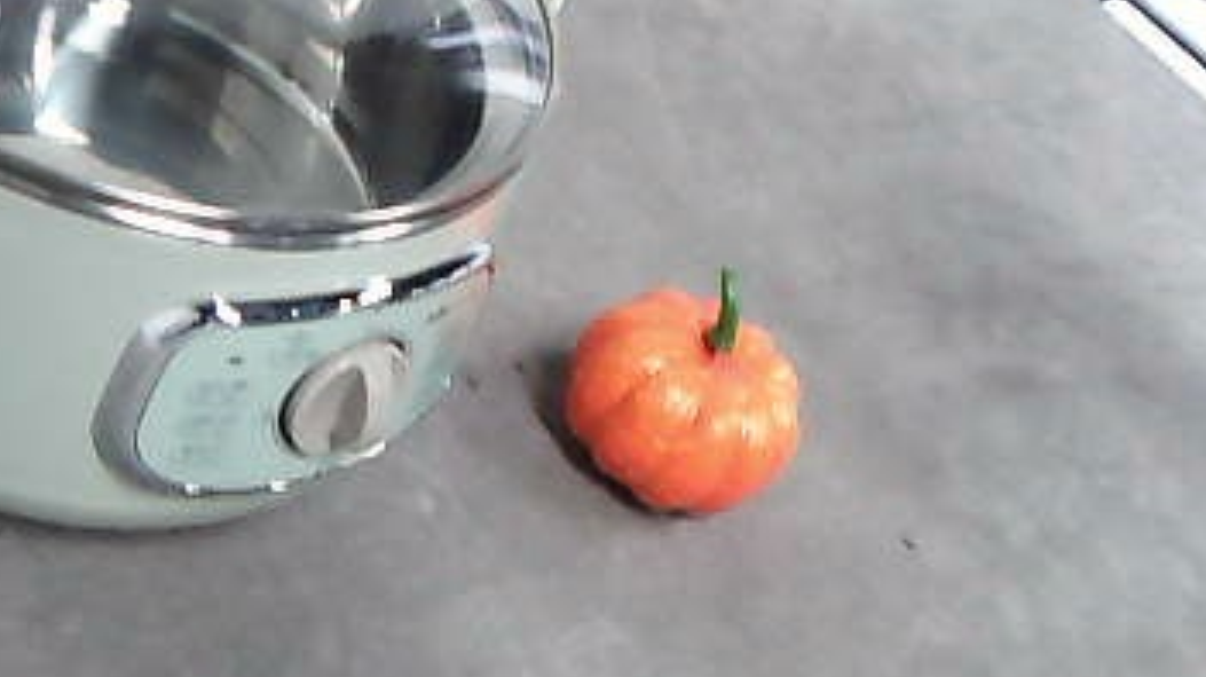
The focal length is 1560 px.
Is a left pan the correct fix for the knob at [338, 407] being off-centre?

yes

If a lidar swept both from the same distance, which of the orange pumpkin or the pot at [101, 94] would it hit with fewer beams?

the orange pumpkin

True or false: from the camera, it is false that the knob is right of the orange pumpkin?

true

Suppose the pot at [101, 94] gets bumped leftward in the photo. Does that move it toward the centre?

no

From a fixed spot the same distance from both, which of the knob or the orange pumpkin would need less zoom to fill the frame?

the orange pumpkin

